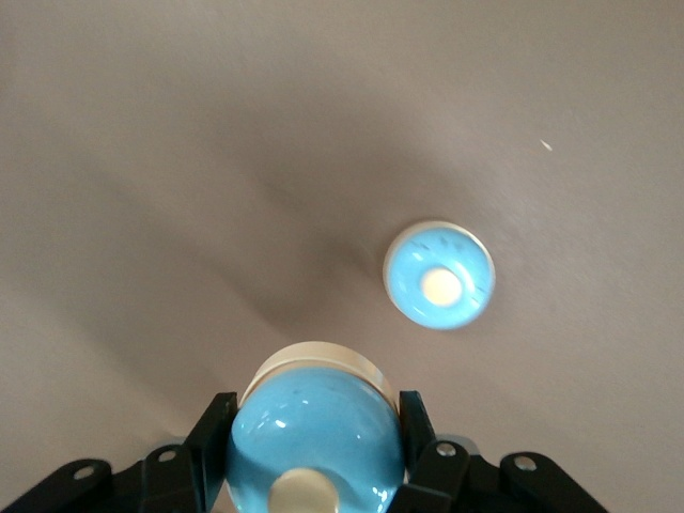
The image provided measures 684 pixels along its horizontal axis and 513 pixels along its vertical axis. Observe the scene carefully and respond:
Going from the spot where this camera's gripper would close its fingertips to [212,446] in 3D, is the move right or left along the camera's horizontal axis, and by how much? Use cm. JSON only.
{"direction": "left", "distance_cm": 2.9}

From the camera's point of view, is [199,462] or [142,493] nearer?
[142,493]

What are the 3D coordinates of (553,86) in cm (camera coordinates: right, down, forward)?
(11.6, -9.6, 22.8)

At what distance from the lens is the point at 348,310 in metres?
0.272

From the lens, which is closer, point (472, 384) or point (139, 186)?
point (472, 384)

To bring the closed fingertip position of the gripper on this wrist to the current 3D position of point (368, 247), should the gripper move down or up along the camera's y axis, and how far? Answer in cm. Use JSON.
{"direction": "up", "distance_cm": 6.7}

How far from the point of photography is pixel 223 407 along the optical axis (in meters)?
0.141

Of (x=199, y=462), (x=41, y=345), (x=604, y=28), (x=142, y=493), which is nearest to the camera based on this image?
(x=142, y=493)

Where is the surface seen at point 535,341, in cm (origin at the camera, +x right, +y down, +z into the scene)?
(11.7, 5.1, 25.2)

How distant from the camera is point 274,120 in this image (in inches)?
10.22

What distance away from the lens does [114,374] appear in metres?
0.314

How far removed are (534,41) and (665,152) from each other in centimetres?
9.4

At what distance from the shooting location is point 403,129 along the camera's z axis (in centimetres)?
24.7

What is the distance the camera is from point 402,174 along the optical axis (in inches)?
9.89

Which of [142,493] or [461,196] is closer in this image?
[142,493]

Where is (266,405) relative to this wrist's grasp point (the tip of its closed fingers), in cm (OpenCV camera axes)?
(-1.3, -1.5, -3.8)

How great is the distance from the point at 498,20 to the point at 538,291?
6.15 inches

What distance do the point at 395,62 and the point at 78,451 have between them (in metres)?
0.380

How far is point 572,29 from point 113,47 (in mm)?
280

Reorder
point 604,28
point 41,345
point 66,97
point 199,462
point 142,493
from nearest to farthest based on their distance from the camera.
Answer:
point 142,493 → point 199,462 → point 604,28 → point 66,97 → point 41,345

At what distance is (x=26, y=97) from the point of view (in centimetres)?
28.7

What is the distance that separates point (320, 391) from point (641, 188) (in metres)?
0.217

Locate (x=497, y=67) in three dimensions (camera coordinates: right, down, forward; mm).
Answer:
(86, -108, 232)

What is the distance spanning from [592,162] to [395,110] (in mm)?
115

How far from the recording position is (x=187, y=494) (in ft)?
0.293

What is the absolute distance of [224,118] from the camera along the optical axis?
0.265 meters

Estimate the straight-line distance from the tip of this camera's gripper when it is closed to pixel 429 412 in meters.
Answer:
0.133
